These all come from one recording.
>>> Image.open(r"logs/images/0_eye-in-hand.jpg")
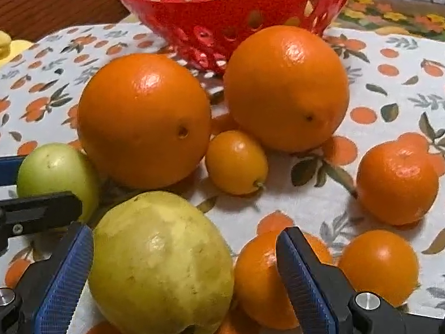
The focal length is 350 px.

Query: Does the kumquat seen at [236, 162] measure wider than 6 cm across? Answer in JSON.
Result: {"answer": false}
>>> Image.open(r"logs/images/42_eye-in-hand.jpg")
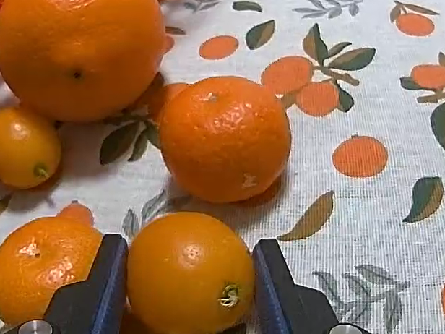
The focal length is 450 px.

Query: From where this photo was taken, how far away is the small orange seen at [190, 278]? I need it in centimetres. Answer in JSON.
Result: {"answer_cm": 10.6}
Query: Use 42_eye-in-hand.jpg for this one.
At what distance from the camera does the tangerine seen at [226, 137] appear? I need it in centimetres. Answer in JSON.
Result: {"answer_cm": 13.8}
